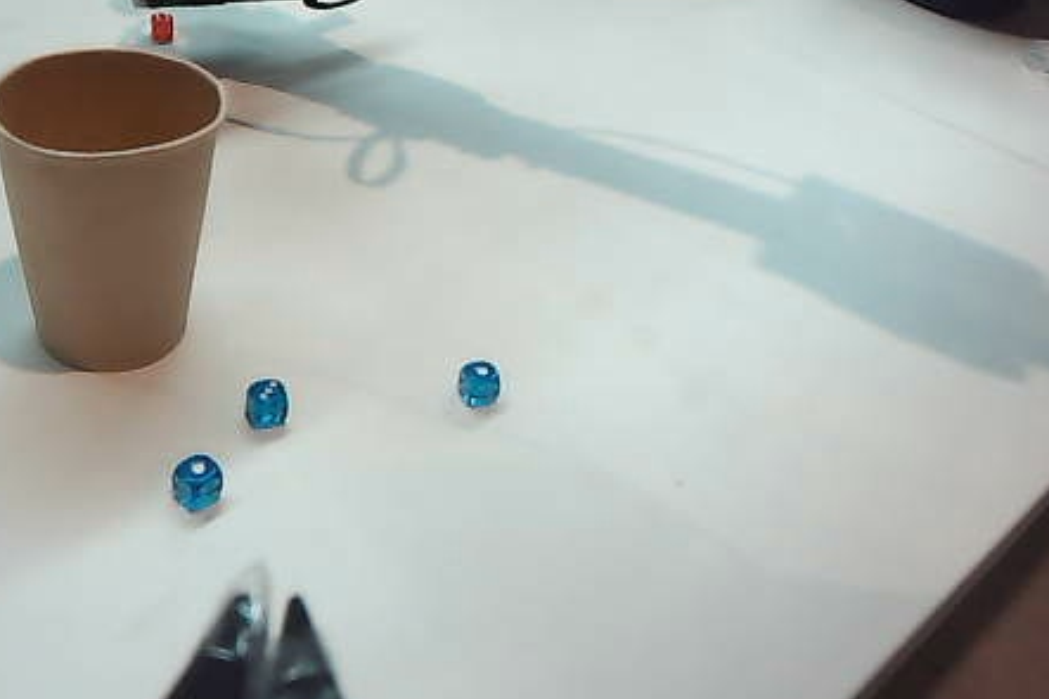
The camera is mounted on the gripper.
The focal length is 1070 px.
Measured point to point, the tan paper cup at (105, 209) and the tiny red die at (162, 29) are 30 centimetres apart.
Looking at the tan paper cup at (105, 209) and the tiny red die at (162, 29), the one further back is the tiny red die.
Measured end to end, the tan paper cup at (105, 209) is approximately 11 centimetres.
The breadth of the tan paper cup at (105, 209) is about 6 centimetres.
